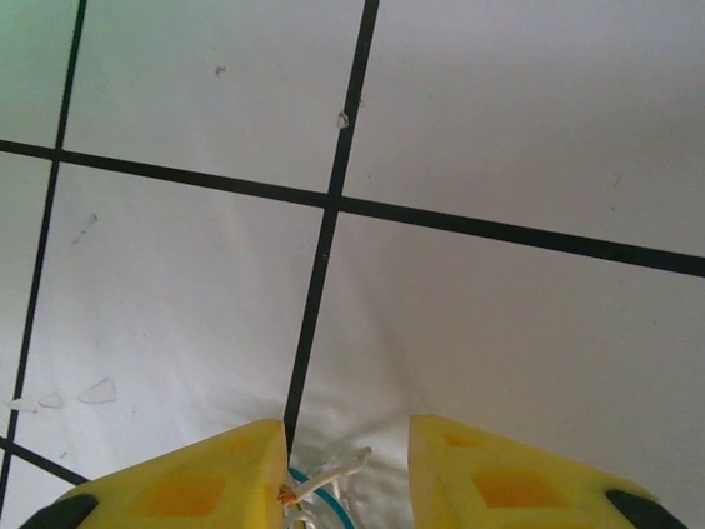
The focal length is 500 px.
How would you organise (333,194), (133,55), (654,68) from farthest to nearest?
(133,55), (333,194), (654,68)

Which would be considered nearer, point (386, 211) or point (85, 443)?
point (386, 211)

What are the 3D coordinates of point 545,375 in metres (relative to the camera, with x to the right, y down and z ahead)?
(0.042, 0.024, 0.109)

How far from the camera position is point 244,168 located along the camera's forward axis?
5.28 inches

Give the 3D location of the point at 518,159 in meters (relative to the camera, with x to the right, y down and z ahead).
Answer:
(0.037, -0.024, 0.111)

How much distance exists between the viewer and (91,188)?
152 mm

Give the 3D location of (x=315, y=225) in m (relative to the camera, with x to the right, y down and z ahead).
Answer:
(-0.010, -0.010, 0.127)

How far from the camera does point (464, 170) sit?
0.12 metres

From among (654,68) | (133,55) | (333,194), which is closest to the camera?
(654,68)

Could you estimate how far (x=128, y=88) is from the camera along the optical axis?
0.15 meters

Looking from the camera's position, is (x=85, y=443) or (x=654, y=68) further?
(x=85, y=443)

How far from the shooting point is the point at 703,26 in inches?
3.95

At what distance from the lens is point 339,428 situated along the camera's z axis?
0.12 metres

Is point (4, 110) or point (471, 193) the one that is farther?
point (4, 110)

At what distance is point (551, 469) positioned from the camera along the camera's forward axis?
70mm

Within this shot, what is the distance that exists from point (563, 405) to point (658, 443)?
0.73 inches

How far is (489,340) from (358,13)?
0.285 feet

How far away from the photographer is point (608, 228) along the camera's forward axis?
4.15 inches

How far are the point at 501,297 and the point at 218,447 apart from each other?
0.07m

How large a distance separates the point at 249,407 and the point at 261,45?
0.322 feet

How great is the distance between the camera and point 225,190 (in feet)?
0.45

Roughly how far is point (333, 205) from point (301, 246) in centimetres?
1.4
